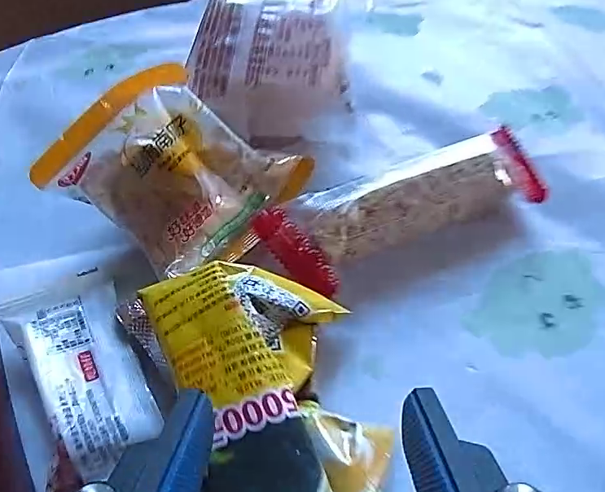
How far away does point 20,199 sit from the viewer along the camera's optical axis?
22.5 centimetres

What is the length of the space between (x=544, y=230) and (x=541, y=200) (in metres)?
0.012

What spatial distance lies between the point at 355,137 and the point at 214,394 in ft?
0.470

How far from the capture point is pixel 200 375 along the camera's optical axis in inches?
5.51

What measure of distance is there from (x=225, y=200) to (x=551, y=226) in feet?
0.445

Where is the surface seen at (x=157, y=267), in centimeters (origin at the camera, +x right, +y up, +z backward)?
(-5.4, -0.8, -18.1)

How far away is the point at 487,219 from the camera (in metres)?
0.199

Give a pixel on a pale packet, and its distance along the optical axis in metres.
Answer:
(268, 55), 0.206 metres

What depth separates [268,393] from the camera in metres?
0.132

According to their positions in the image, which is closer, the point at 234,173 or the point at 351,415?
the point at 351,415

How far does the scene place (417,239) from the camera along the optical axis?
19.6 centimetres

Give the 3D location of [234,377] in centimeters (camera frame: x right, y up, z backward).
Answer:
(-1.9, -3.7, -13.6)

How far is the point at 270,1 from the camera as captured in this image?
8.62 inches

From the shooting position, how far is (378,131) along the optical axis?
0.765 feet

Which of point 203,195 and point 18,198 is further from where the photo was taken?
point 18,198

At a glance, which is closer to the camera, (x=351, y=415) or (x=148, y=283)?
(x=351, y=415)

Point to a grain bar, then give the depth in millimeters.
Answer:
(415, 194), 176 millimeters

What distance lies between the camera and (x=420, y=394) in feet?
0.351

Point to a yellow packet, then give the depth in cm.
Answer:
(234, 333), 14.5 cm

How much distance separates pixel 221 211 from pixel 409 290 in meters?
0.075
